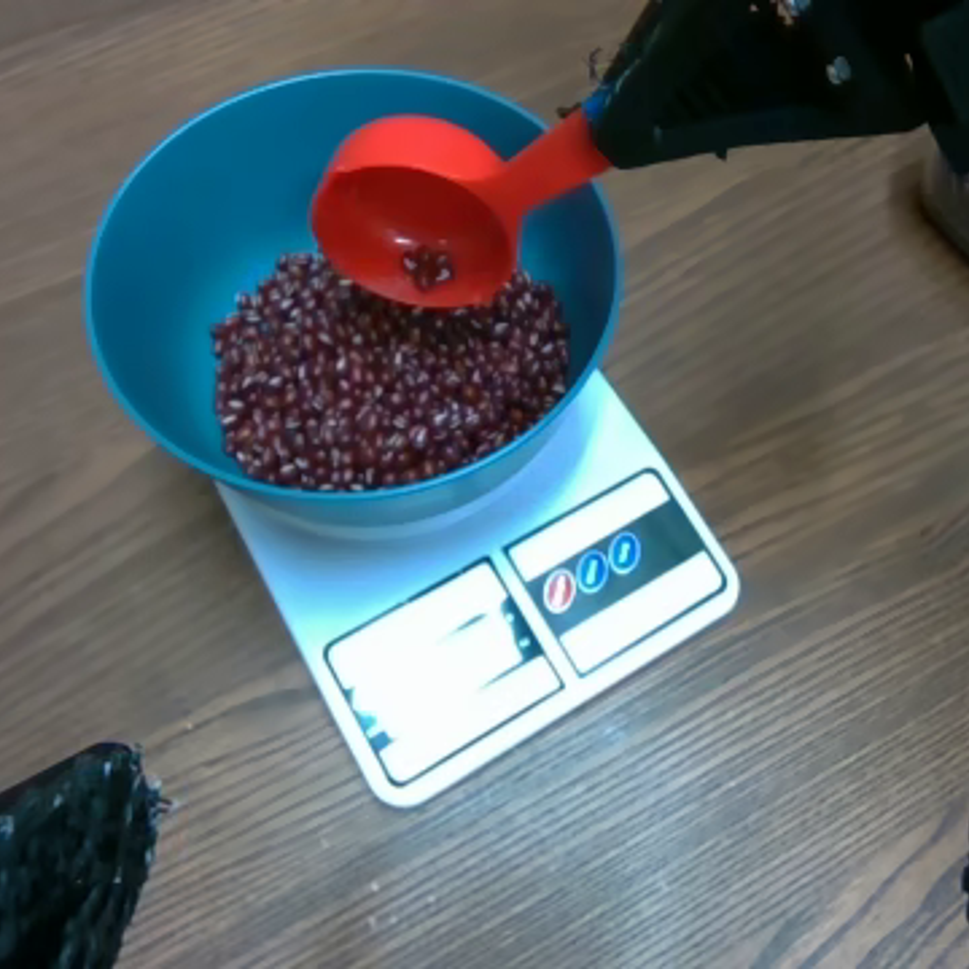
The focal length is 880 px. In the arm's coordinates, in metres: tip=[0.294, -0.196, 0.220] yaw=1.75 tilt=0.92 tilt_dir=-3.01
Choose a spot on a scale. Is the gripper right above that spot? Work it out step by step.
Scale: at (496, 647)
Where the gripper would land: (531, 880)
Error right in the picture: about -0.015 m
Error up in the picture: about 0.076 m
Picture right, in the arm's axes = (cos(yaw), sin(yaw)) = (cos(1.75), sin(1.75)) = (-0.178, 0.984)
Picture up, in the arm's axes = (-sin(yaw), cos(yaw)) = (-0.984, -0.178)
Move = error right * picture right + error up * picture up = -0.015 * (-0.178, 0.984) + 0.076 * (-0.984, -0.178) = (-0.072, -0.028) m
Target = tip + move = (0.294, -0.196) + (-0.072, -0.028) = (0.222, -0.224) m
Length of the move = sqrt((-0.072)^2 + (-0.028)^2) = 0.077 m
Lined up (within 0.02 m)? 0.077 >= 0.02, so no
